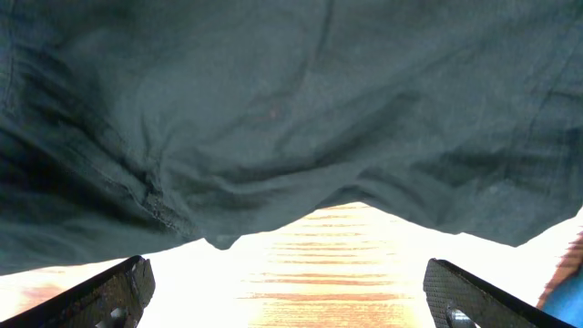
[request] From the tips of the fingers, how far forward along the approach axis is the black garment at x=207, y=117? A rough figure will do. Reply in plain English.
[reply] For the fingertips to be even with the black garment at x=207, y=117, the arm must advance 0.16 meters.
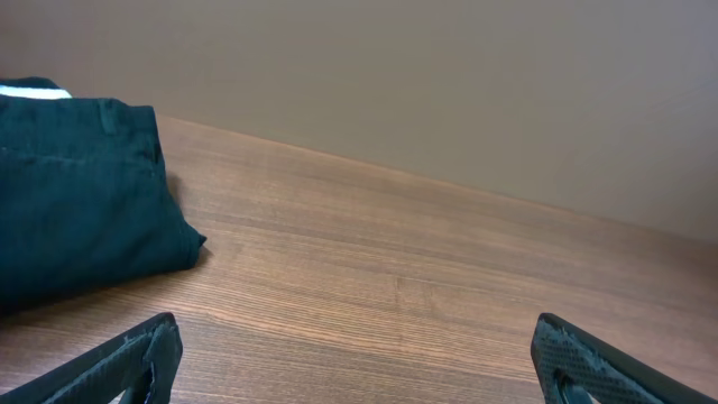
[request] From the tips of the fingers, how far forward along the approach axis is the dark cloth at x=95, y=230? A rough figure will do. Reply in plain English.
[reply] For the fingertips to be even with the dark cloth at x=95, y=230, the arm must advance 0.15 meters.
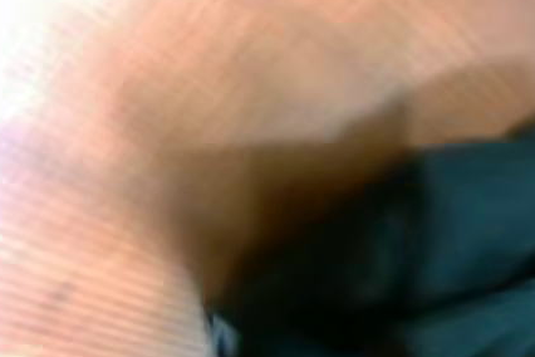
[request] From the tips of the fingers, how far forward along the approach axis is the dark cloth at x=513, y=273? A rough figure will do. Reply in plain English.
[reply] For the fingertips to be even with the dark cloth at x=513, y=273, the arm must advance 0.03 meters.
